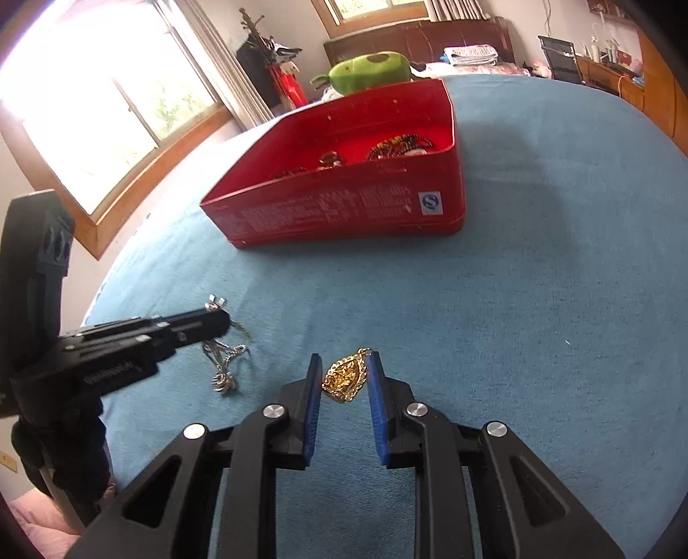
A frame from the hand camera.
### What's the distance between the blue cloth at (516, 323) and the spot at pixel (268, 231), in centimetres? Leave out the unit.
21.7

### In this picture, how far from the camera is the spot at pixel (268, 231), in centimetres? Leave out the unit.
23.9

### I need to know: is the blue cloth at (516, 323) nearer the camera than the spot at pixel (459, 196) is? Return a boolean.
true

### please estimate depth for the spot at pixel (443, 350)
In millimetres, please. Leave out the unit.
139

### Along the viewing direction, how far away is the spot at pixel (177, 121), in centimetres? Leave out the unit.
132.4

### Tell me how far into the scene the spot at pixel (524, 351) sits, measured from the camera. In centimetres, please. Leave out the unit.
11.8

